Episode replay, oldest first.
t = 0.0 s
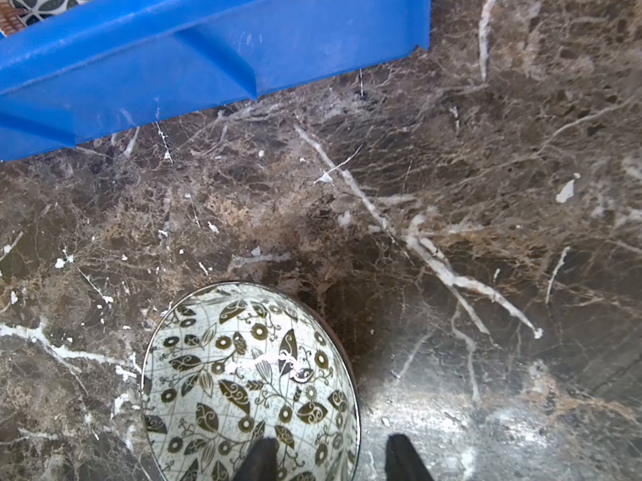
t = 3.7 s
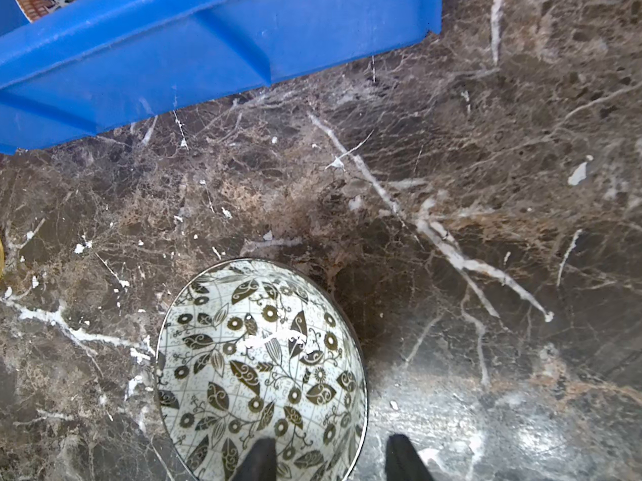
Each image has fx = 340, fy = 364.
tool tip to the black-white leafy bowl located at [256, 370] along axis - 10.3 centimetres.
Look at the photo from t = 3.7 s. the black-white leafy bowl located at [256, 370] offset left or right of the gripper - Left 4.6 centimetres.
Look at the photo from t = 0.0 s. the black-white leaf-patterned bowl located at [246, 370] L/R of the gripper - Left.
